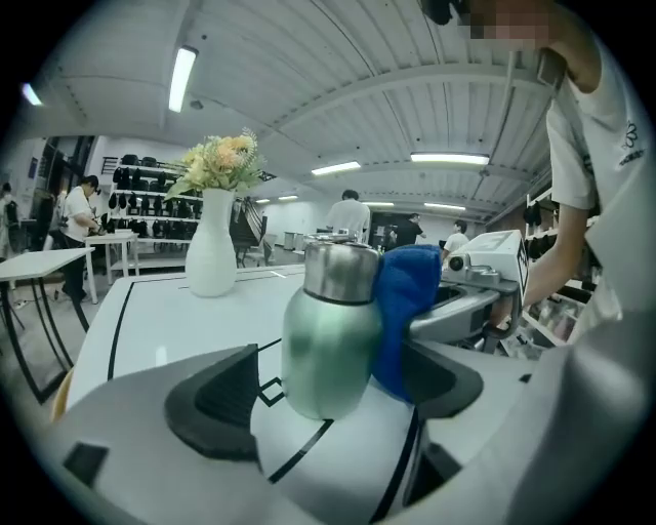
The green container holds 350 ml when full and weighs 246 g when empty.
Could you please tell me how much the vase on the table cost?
Sorry, the photo can't show that.
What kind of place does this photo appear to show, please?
A large indoor workspace
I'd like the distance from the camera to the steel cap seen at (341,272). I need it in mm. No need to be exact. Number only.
85
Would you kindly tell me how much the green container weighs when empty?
The green container weighs 246 g when empty.
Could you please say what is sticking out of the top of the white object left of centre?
A bunch of flowers
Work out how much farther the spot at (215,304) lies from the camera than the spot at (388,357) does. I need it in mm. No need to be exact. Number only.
129
